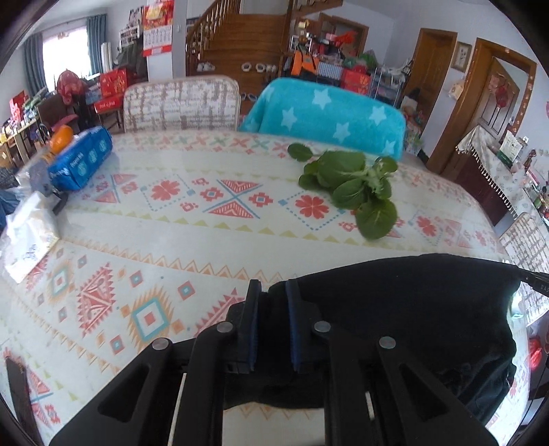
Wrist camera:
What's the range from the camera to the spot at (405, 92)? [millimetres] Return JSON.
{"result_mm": 2544}
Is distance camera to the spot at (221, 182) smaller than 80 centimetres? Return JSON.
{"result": true}
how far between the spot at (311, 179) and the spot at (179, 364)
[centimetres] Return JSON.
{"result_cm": 34.3}
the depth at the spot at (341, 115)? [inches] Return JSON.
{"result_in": 19.8}
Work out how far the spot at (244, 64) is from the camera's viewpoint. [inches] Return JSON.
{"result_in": 86.4}
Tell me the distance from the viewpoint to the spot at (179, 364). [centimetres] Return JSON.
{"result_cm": 6.1}
